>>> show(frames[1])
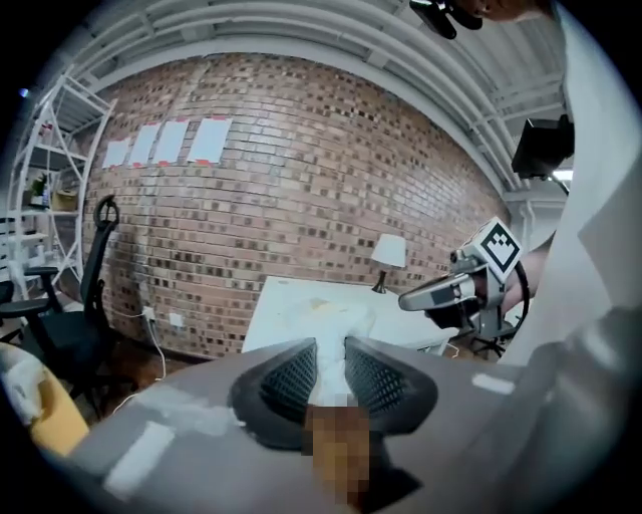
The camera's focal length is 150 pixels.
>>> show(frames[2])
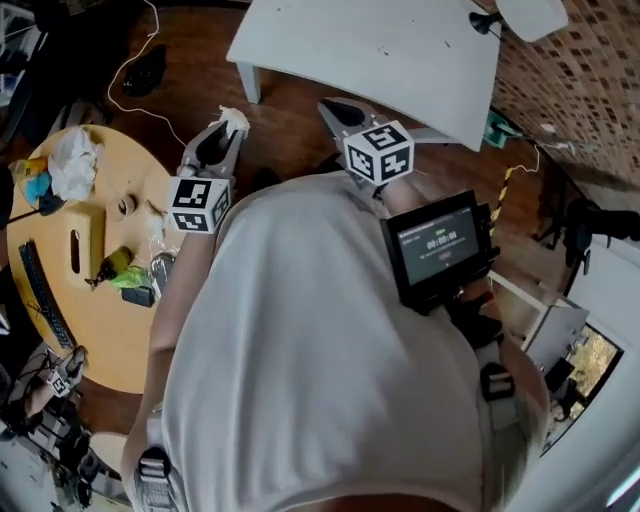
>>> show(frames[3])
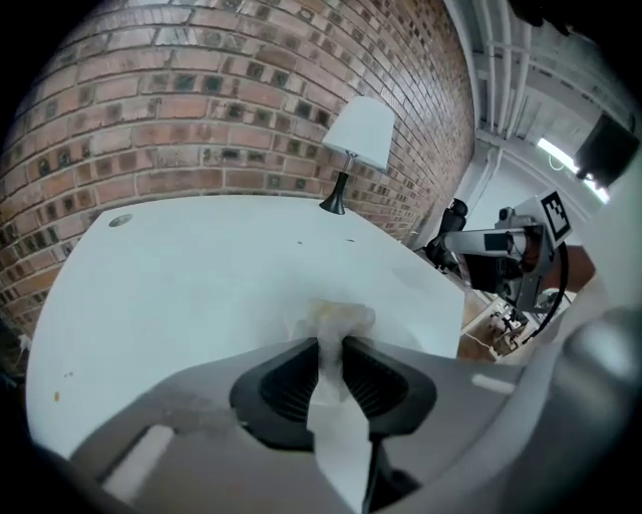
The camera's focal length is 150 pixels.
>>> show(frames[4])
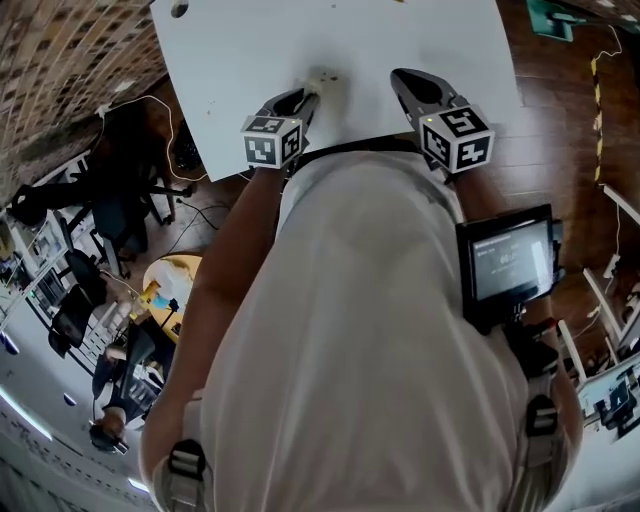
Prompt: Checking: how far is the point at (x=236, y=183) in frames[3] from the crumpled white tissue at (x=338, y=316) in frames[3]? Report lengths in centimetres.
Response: 46.6

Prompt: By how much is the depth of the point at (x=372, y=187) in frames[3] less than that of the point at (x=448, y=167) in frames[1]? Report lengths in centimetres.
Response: 34.3

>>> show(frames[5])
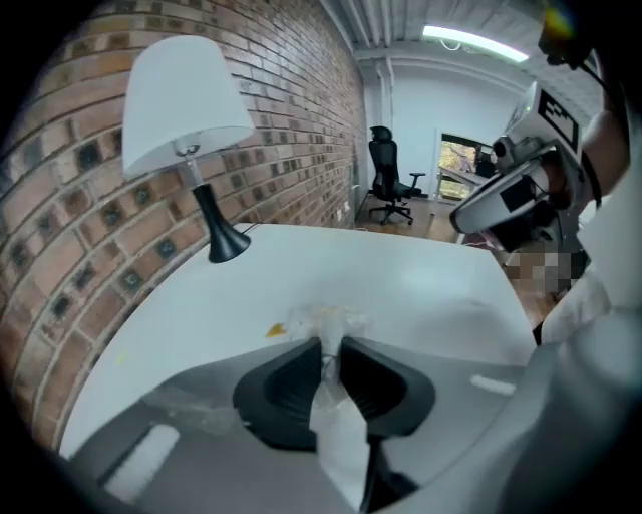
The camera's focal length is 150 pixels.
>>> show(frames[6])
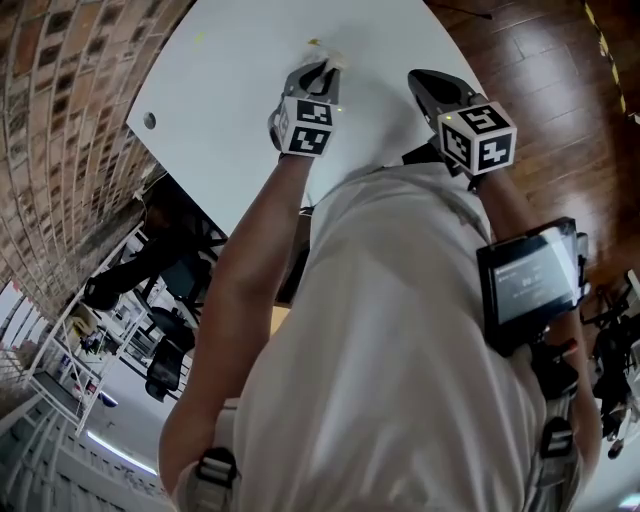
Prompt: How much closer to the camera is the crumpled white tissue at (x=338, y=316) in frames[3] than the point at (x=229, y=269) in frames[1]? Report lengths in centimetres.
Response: 66.9

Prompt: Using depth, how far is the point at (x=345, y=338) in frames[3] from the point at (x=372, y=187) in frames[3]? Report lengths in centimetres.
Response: 84.3

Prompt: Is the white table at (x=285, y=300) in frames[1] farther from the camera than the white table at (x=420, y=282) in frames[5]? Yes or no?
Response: yes

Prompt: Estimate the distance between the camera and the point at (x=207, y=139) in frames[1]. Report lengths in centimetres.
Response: 60.8

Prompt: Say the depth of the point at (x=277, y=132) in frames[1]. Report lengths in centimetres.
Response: 71.7

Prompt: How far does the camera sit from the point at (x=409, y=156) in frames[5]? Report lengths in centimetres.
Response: 221.9

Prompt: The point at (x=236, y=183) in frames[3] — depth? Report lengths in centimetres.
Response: 37.8

